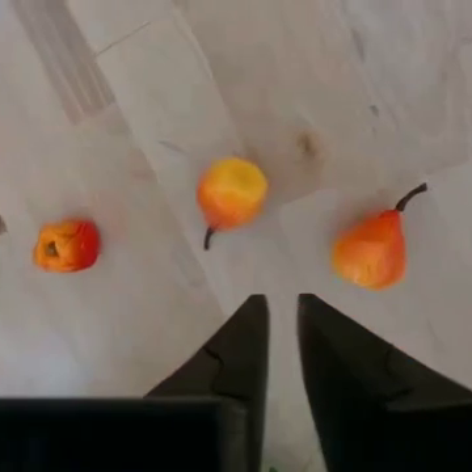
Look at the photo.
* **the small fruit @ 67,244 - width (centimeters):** 3.0
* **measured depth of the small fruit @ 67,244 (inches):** 8.1
